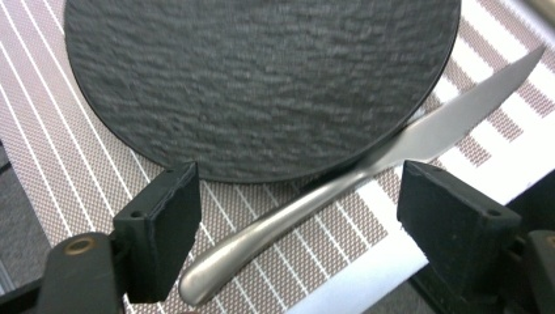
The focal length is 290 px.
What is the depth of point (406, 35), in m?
0.15
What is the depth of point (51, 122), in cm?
17.0
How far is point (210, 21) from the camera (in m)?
0.17
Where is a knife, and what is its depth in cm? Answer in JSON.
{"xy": [340, 190], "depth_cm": 15.0}
